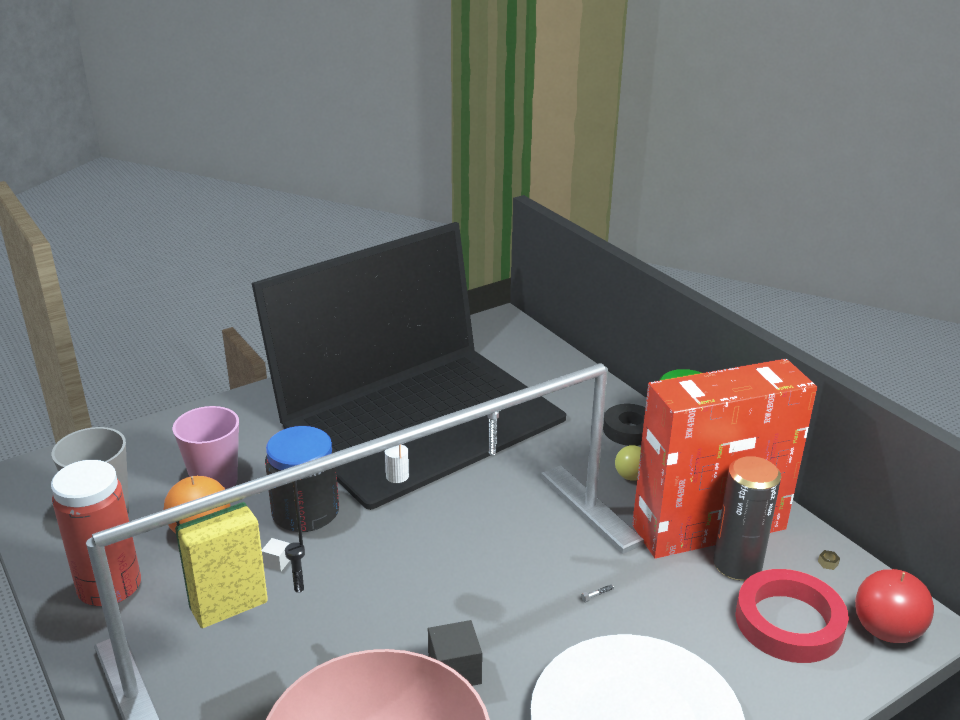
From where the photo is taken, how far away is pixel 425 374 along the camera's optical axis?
1.44m

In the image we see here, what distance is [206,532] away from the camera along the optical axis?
2.931 ft

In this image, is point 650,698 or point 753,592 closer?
point 650,698

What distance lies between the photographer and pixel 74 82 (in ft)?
14.95

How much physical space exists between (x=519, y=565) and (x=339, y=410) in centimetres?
36.3

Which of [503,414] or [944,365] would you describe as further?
[944,365]

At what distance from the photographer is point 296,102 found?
420.7 centimetres

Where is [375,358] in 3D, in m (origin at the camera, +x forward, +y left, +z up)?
(1.399, 0.143, 0.002)

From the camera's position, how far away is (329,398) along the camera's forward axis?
1370mm

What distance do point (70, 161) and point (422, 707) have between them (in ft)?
14.09

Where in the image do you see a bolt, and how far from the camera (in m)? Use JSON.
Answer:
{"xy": [295, 556], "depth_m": 0.976}

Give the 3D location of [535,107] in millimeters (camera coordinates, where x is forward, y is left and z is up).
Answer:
(2897, -157, 714)

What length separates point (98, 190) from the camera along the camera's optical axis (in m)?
4.45

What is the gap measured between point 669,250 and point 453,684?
3.08 metres

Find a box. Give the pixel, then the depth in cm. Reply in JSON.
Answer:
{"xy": [709, 442], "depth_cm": 107.4}

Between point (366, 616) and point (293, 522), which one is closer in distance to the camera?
point (366, 616)

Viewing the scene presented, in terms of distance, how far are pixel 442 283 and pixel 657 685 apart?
656mm

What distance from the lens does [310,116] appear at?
4211 millimetres

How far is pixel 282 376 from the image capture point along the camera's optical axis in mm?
1319
